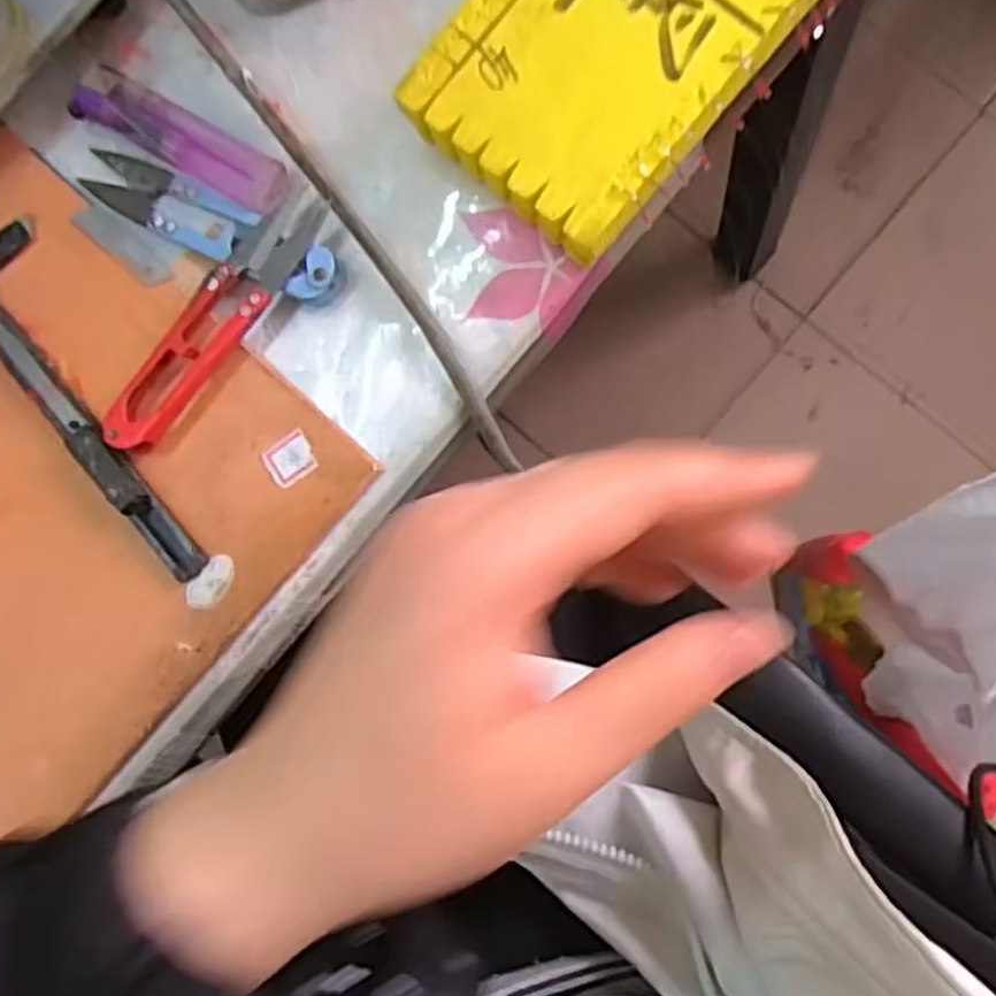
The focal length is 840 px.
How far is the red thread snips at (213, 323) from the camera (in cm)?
28.0
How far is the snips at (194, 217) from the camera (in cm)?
28.4
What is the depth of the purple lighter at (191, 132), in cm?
28.9
